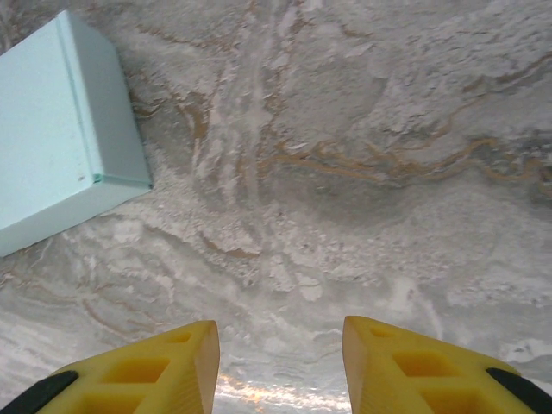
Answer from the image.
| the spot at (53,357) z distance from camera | 0.24m. |
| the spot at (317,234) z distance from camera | 0.18m. |
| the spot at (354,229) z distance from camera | 0.17m. |
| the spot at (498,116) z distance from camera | 0.15m. |
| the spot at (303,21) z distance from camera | 0.18m. |
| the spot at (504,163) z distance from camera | 0.15m. |
